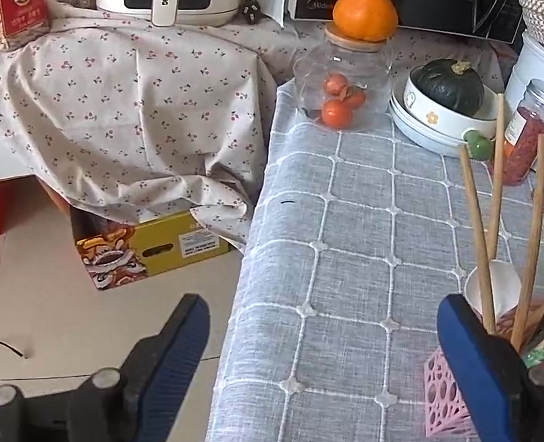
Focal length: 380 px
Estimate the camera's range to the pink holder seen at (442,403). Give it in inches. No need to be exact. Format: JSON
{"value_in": 9}

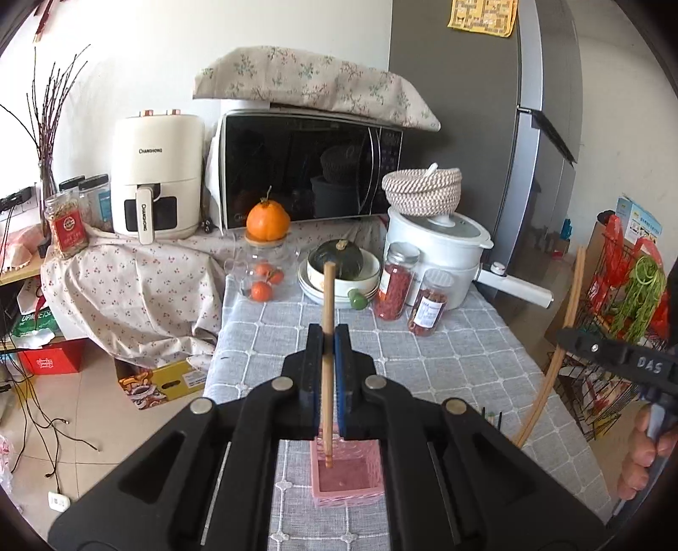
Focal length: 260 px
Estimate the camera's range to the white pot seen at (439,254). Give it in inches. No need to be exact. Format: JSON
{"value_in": 18}

